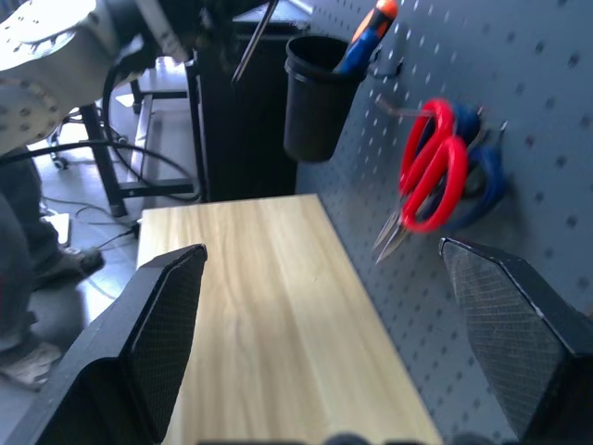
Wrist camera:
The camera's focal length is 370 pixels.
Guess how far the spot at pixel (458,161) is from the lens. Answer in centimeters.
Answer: about 21.6 cm
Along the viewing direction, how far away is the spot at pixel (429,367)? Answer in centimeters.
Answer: about 34.6 cm
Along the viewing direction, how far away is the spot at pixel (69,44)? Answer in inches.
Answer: about 8.9 in
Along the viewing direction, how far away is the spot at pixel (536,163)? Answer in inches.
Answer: about 8.3 in
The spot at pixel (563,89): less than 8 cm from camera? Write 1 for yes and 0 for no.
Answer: 0
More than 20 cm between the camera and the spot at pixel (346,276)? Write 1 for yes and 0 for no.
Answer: 1
